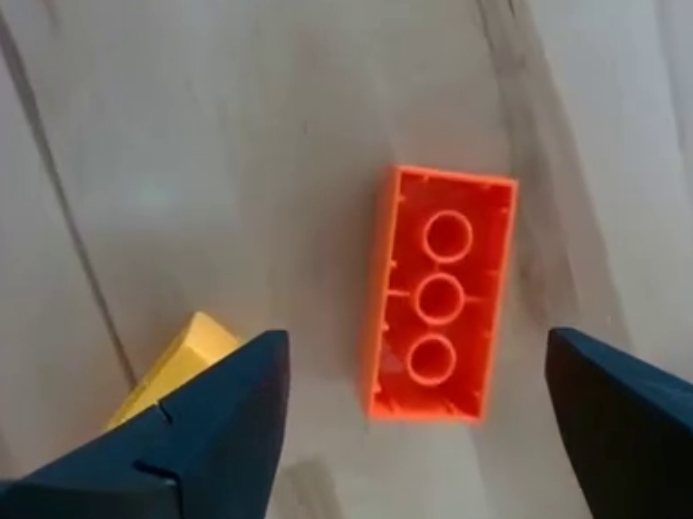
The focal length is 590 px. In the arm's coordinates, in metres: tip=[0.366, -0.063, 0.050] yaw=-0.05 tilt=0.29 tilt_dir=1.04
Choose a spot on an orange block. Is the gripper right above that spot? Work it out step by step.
Orange block: pixel (438, 295)
Spot straight below the gripper: (396, 318)
Gap right in the picture ≈ 0.011 m
Gap up in the picture ≈ 0.006 m
Picture right, in the arm's axes = (cos(yaw), sin(yaw)) = (cos(-0.05), sin(-0.05)) = (0.999, -0.050)
Picture up, in the arm's axes = (-sin(yaw), cos(yaw)) = (0.050, 0.999)
Move = gap right × picture right + gap up × picture up = 0.011 × (0.999, -0.050) + 0.006 × (0.050, 0.999) = (0.011, 0.005) m
New position = tip + move = (0.366, -0.063) + (0.011, 0.005) = (0.377, -0.058) m
Length of the move = √(0.011² + 0.005²) = 0.012 m
Lined up (within 0.02 m)? 0.012 < 0.02, so yes
